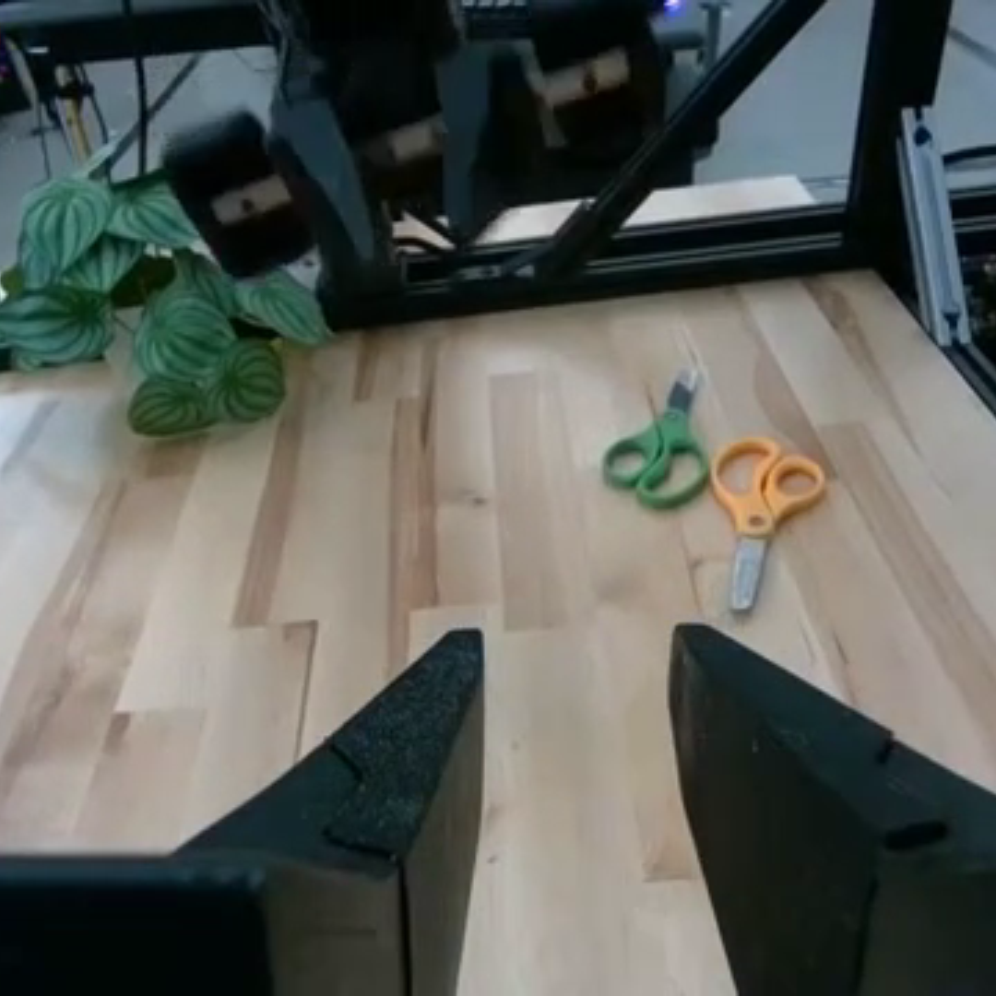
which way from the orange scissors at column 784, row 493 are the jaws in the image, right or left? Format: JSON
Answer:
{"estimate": "left"}
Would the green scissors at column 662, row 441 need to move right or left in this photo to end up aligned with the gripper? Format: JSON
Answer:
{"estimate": "left"}
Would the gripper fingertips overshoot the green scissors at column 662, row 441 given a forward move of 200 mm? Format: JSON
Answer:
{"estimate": false}
